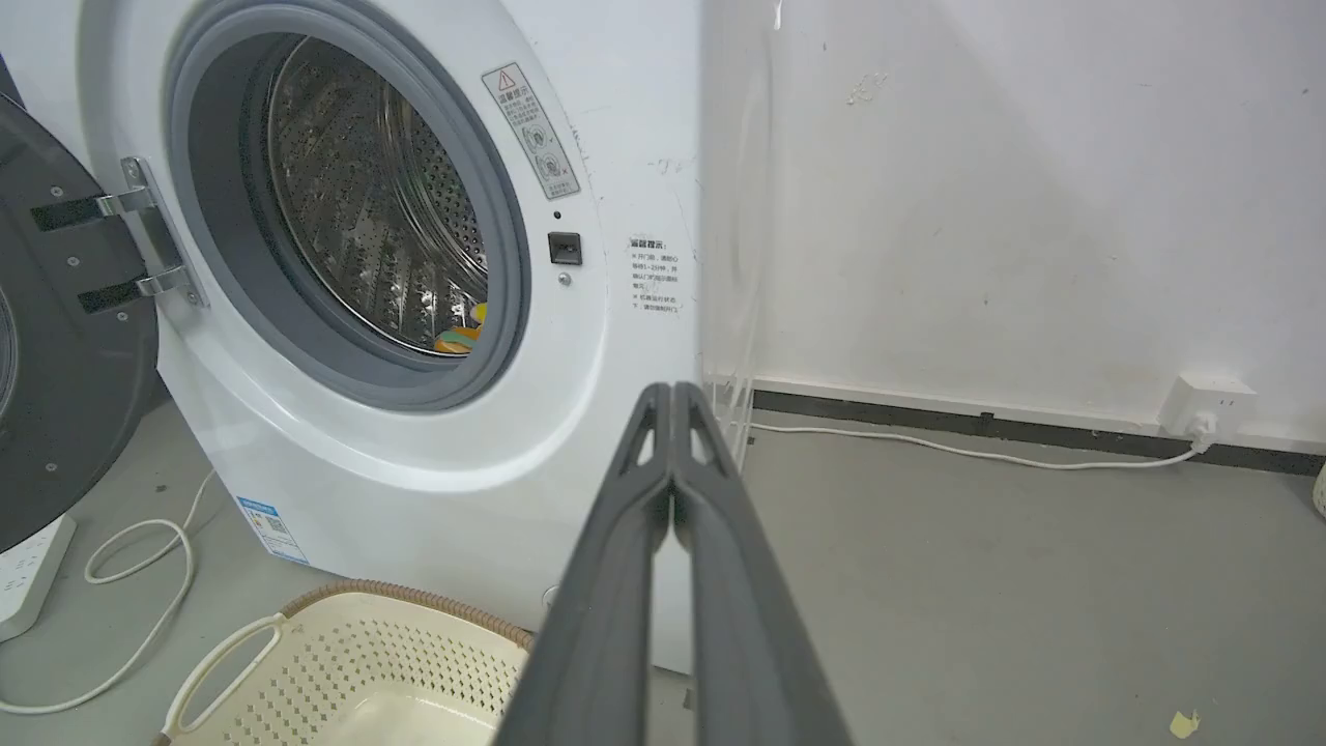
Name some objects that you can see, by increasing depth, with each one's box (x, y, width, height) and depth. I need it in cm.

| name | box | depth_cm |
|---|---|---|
| beige plastic laundry basket | [153, 580, 378, 166] | 52.9 |
| white washing machine | [0, 0, 779, 628] | 62.5 |
| white wall socket | [1159, 373, 98, 69] | 72.4 |
| white power cord | [751, 414, 463, 56] | 72.6 |
| white power plug | [1185, 410, 33, 43] | 72.6 |

